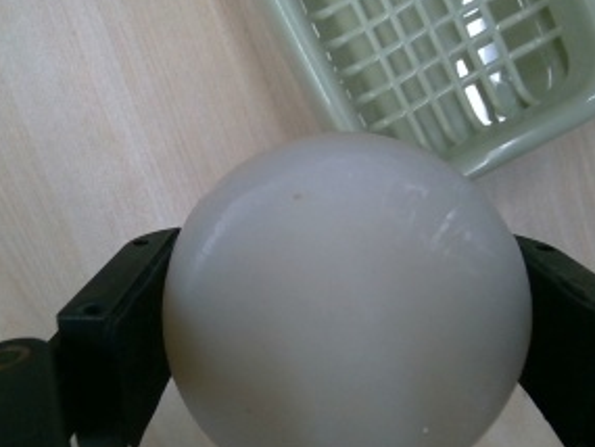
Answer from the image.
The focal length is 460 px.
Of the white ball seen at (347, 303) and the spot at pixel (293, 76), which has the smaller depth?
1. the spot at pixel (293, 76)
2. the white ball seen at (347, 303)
2
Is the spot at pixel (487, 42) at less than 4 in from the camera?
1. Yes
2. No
2
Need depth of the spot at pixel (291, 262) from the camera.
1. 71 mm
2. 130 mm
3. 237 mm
1
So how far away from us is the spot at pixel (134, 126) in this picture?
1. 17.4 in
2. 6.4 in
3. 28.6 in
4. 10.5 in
2
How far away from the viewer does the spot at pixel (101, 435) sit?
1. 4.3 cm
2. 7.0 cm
2
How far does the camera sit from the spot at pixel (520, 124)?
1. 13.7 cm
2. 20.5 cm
1
